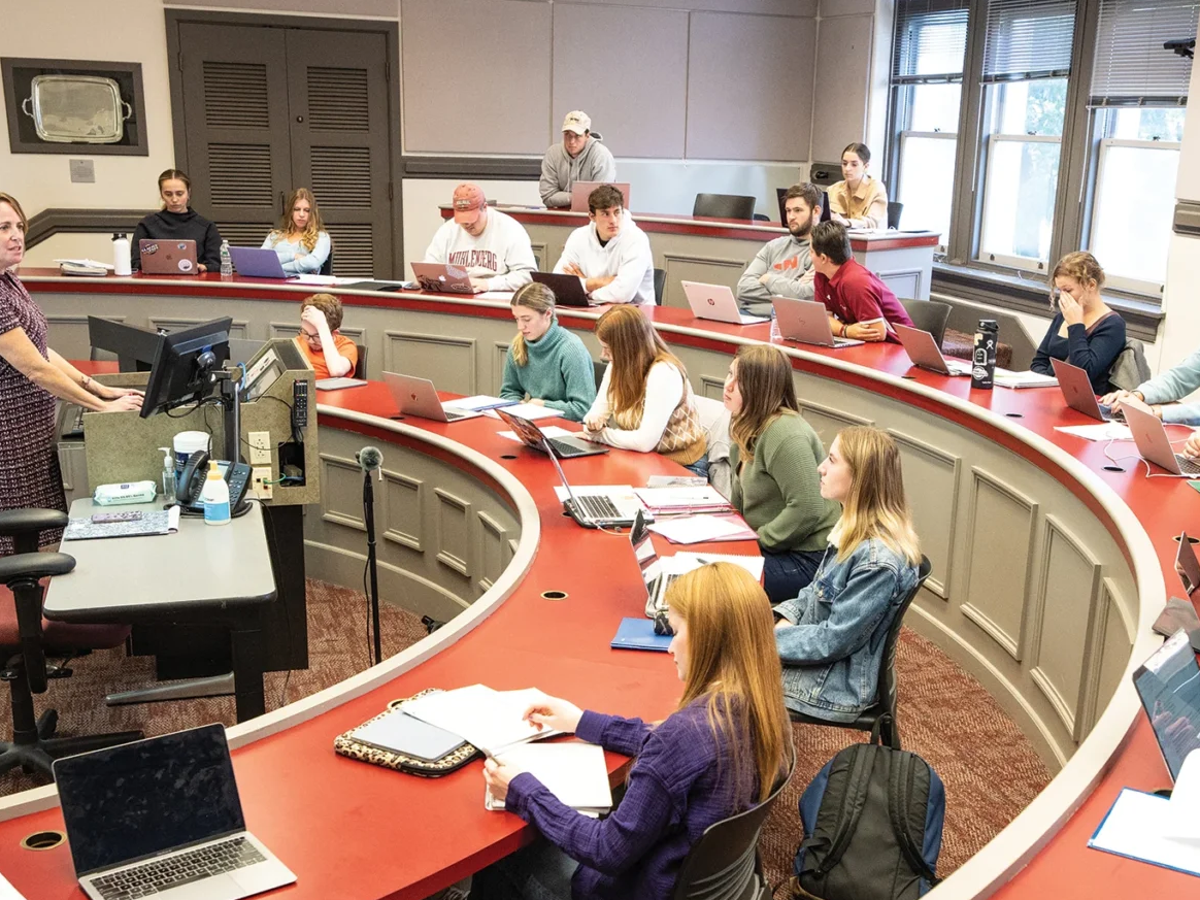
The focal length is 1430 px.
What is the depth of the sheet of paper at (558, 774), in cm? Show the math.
Edge pixels: (499, 753), (612, 801)
Physical size ≈ 21.9 cm
Size in pixels = √((612 − 499)² + (801 − 753)²) = 123 px
Distance = focal length × physical size ÷ size in pixels = 1430 × 21.9 ÷ 123 = 254.6 cm
